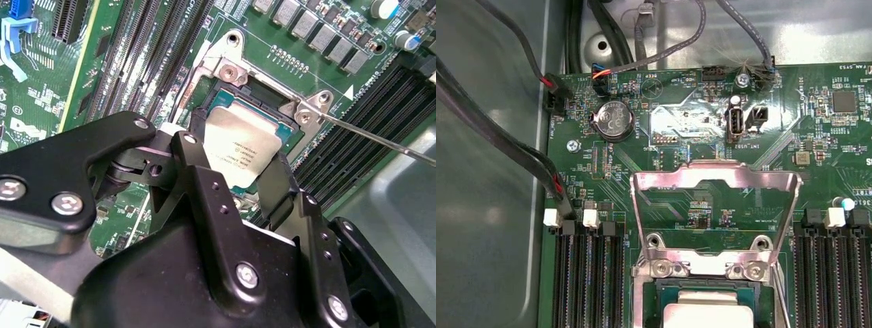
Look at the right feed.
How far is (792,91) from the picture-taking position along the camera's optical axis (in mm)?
167

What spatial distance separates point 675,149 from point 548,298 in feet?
0.347

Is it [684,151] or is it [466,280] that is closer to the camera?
[466,280]

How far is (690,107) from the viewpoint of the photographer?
172mm

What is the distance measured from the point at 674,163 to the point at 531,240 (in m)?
0.087

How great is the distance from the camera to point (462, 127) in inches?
4.62

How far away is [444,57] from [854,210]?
178 mm

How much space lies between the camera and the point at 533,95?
171 mm

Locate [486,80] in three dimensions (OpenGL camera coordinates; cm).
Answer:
(-7.2, 3.5, -13.2)

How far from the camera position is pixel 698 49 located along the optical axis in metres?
0.190

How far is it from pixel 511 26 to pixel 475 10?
17mm

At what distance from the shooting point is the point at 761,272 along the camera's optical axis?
0.148 meters

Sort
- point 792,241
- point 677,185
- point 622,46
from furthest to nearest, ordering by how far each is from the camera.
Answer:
point 622,46 → point 792,241 → point 677,185

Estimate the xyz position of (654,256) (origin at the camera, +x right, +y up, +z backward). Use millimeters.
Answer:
(0, -47, -157)

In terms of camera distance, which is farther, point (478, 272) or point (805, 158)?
point (805, 158)

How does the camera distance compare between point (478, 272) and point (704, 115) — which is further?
point (704, 115)

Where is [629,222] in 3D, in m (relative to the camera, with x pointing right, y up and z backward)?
(-0.013, -0.032, -0.165)

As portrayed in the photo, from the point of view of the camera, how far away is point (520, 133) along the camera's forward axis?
0.157m

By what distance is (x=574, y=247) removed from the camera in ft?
0.532

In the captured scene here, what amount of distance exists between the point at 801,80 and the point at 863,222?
0.079m

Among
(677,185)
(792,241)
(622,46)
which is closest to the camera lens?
(677,185)

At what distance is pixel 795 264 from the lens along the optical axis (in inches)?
5.91

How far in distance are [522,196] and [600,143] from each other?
50mm
